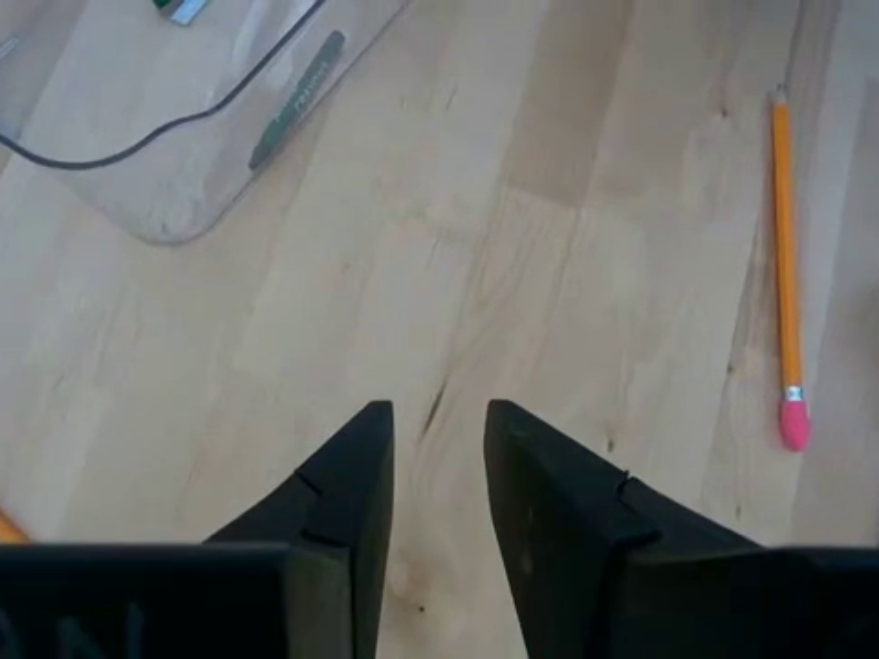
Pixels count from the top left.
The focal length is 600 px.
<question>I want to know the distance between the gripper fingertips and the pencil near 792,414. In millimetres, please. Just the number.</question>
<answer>265</answer>
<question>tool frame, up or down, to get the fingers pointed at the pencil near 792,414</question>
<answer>down</answer>
